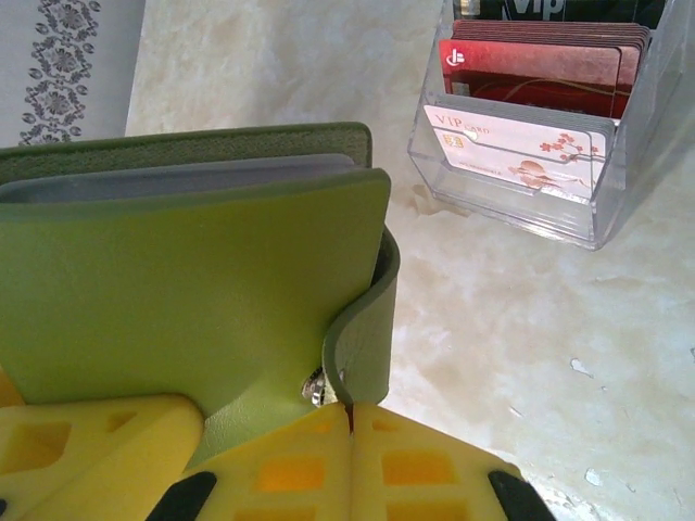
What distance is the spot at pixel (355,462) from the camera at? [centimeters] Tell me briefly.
Approximately 6.6 cm.
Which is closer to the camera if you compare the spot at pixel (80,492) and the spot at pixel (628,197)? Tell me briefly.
Closer: the spot at pixel (80,492)
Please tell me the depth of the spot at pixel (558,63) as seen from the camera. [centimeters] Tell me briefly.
18.2 cm or so.
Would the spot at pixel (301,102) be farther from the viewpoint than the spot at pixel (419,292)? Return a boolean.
true
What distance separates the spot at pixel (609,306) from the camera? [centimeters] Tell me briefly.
Its depth is about 21.3 cm.
